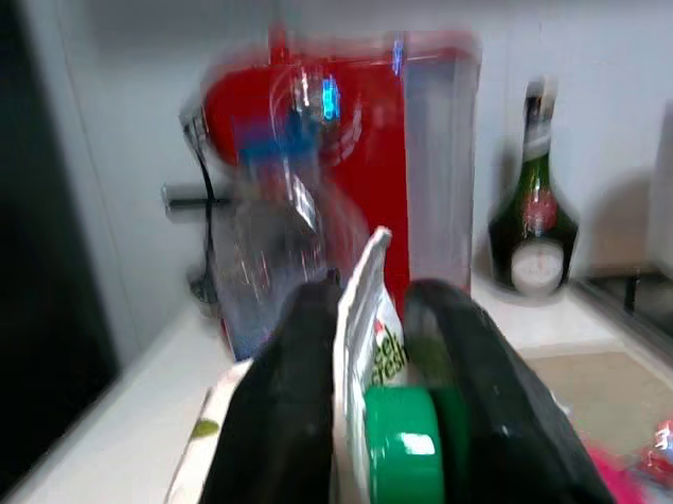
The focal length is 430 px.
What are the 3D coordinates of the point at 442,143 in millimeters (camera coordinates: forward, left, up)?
(354, -87, 89)

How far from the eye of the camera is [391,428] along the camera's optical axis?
0.066 metres

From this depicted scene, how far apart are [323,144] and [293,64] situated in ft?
0.210

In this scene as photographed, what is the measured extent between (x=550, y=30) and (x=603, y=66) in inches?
3.06

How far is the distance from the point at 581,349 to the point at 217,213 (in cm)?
36.5

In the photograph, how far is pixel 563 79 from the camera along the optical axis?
51.2cm

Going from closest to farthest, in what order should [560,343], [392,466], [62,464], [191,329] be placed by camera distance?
1. [392,466]
2. [62,464]
3. [560,343]
4. [191,329]

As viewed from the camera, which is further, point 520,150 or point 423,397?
point 520,150

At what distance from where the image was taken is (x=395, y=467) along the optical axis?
63 millimetres

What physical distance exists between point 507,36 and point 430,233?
0.984 ft

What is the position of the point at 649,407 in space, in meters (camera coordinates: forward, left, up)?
(0.306, -0.223, -0.111)

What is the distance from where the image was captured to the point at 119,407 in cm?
35.7

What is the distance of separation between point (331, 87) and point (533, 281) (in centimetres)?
30.6

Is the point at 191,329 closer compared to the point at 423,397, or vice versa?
the point at 423,397

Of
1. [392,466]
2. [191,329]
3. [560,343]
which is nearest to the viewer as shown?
[392,466]

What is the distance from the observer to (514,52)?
0.506 meters

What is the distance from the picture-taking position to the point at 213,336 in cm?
46.4

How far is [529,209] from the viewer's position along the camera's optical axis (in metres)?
0.467

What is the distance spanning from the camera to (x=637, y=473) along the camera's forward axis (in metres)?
0.206

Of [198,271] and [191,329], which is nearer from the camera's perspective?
[191,329]

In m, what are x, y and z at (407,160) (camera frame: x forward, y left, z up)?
(0.345, -0.056, 0.073)

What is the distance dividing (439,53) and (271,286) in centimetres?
26.9

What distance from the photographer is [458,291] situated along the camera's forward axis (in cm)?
8.4
